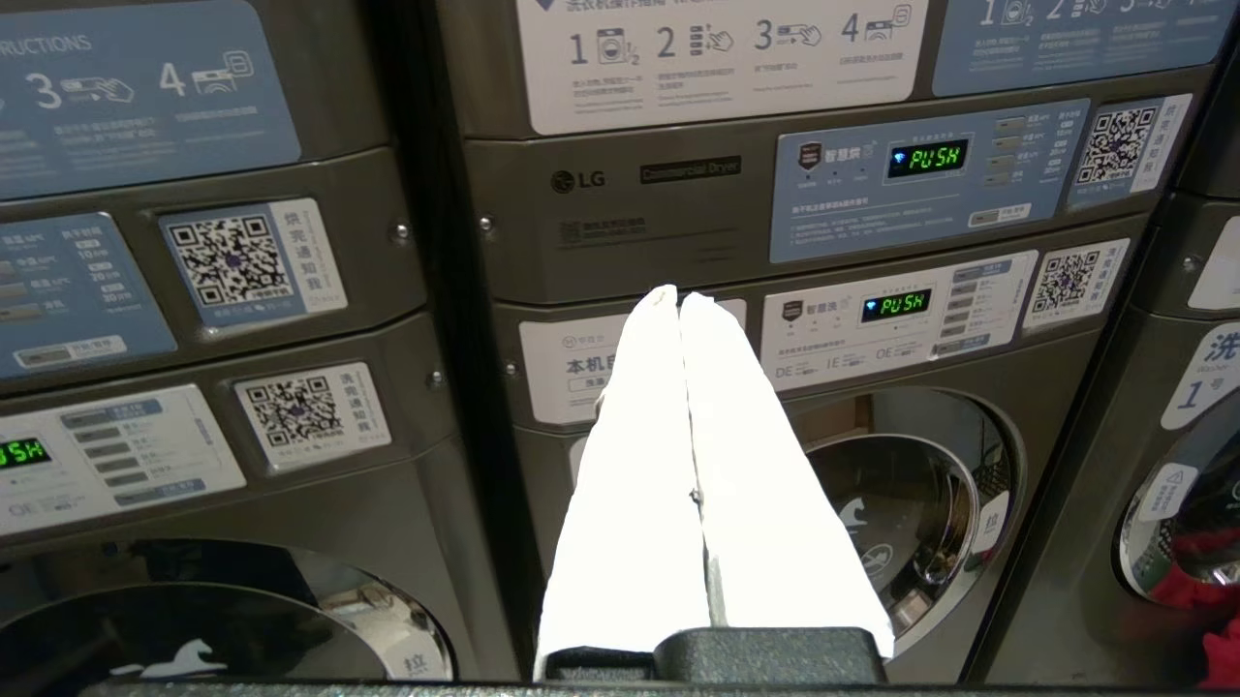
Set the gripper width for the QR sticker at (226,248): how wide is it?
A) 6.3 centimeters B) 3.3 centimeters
A

